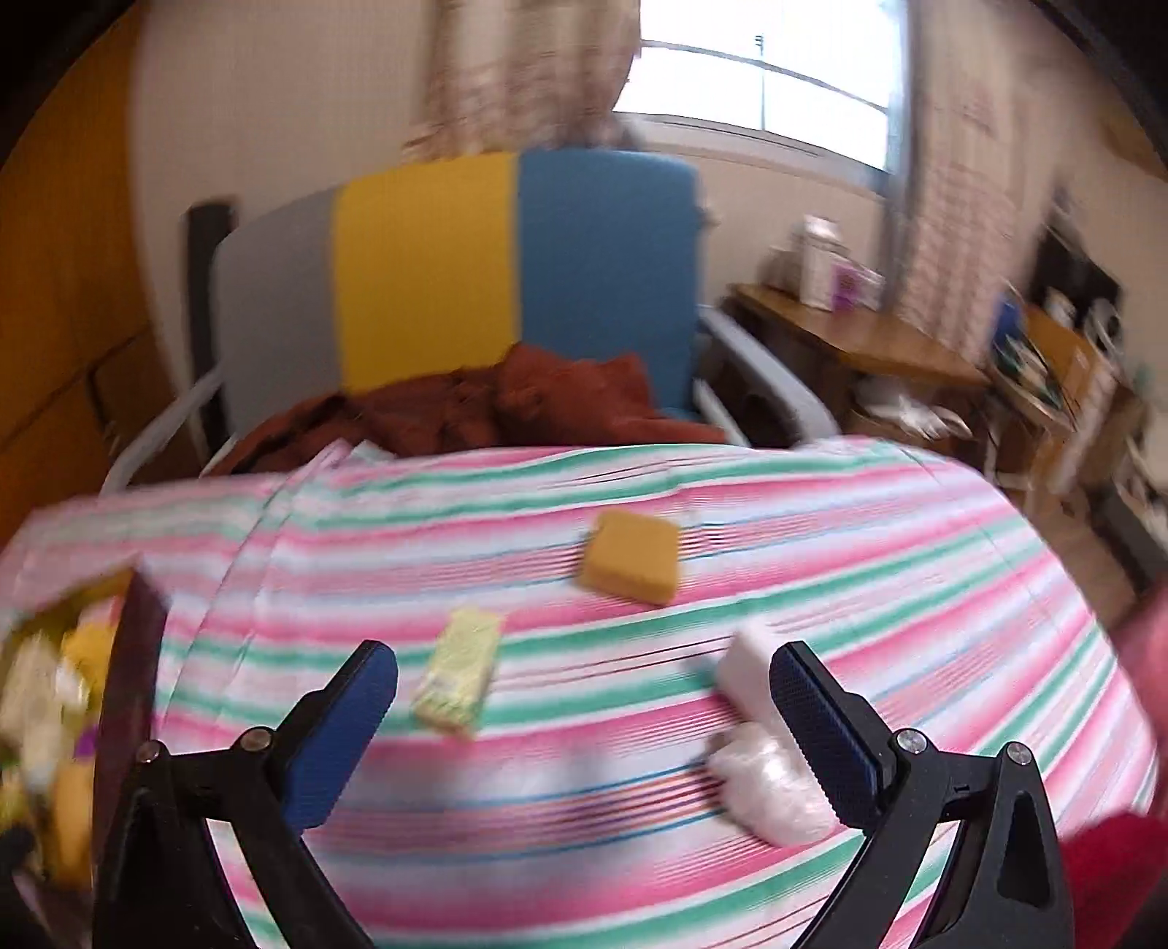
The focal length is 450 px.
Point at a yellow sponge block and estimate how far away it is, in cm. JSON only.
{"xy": [630, 555], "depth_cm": 28.8}
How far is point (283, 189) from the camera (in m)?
0.749
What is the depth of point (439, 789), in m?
0.195
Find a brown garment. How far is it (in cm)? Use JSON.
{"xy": [537, 396], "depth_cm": 46.9}
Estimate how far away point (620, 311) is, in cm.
82.3
